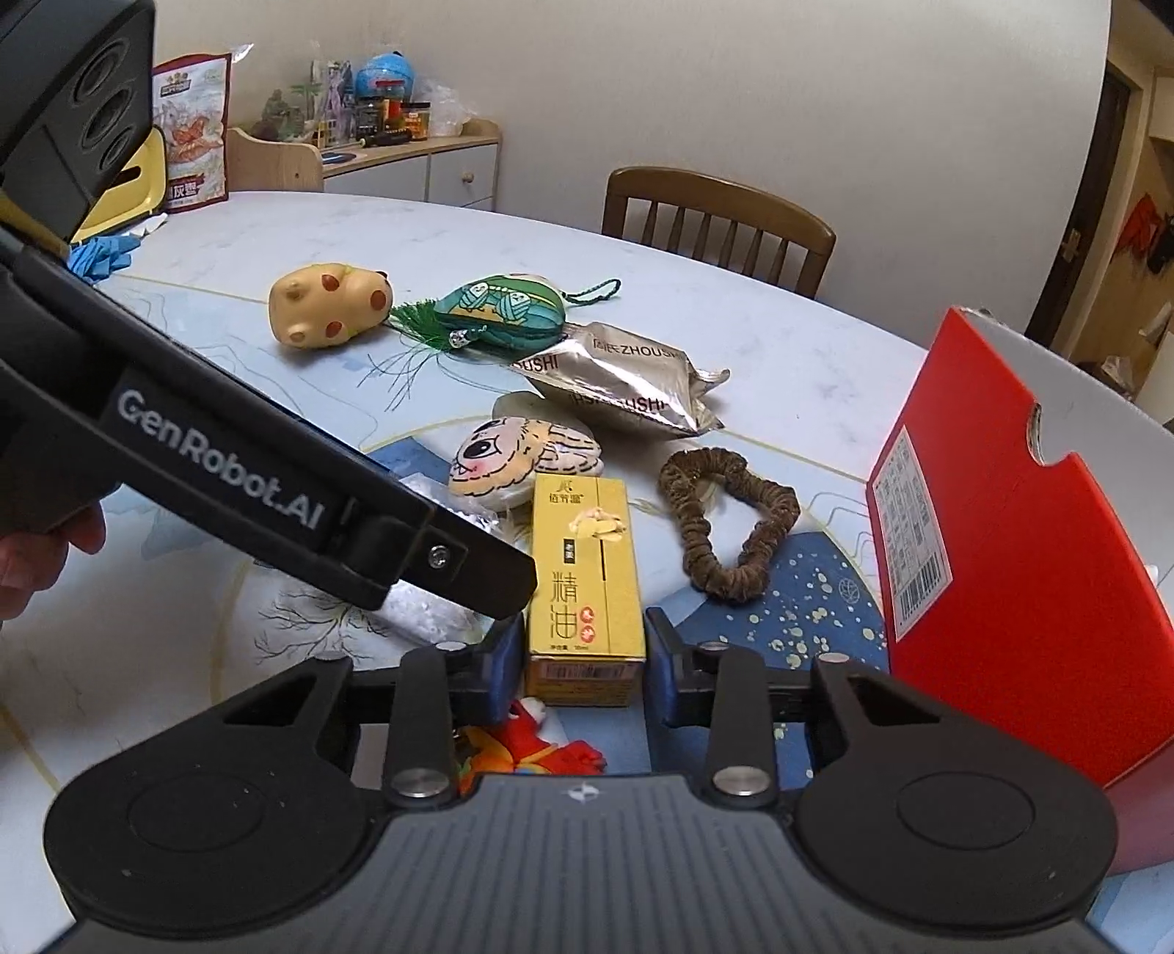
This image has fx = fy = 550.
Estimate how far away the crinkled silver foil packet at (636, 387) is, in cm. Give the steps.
Physical size: about 8.4 cm
Endpoints: (536, 353), (713, 414)
Size in pixels = sqrt((713 - 536)^2 + (414 - 353)^2) = 187 px
Distance = focal length * physical size / size in pixels = 550 * 8.4 / 187 = 24.7 cm
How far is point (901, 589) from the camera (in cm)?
18.9
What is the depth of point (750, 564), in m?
0.197
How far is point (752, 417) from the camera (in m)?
0.292
